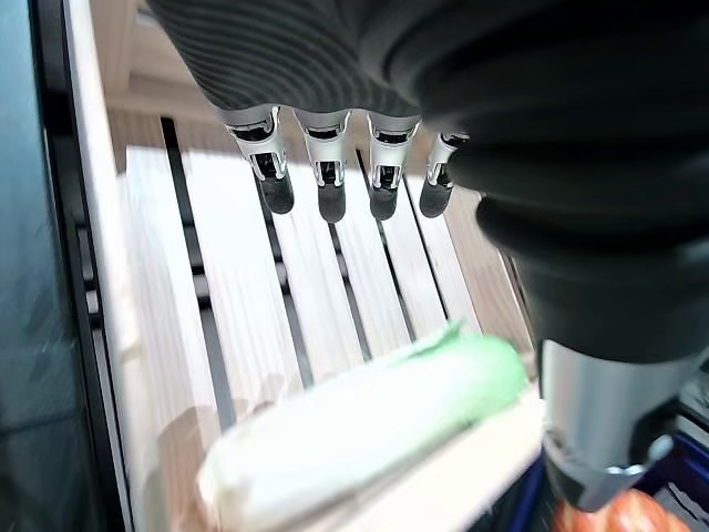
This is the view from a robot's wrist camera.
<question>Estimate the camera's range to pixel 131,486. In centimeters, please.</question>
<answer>13.8 cm</answer>
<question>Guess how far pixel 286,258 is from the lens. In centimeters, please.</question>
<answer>34.8 cm</answer>
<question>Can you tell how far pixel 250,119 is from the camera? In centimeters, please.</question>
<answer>10.9 cm</answer>
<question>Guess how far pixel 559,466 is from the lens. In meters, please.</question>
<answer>0.084 m</answer>
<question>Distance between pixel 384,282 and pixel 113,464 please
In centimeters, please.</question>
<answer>32.1 cm</answer>
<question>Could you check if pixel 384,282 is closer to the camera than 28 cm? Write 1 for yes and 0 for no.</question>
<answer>0</answer>
